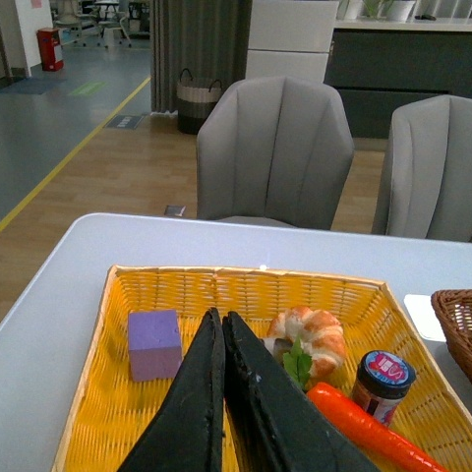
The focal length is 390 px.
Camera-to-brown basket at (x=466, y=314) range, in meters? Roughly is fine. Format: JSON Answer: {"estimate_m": 0.52}
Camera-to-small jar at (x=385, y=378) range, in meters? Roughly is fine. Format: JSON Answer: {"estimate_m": 0.38}
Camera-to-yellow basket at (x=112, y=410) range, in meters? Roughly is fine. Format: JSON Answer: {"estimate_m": 0.43}
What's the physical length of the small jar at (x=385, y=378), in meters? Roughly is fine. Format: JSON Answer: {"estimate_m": 0.06}
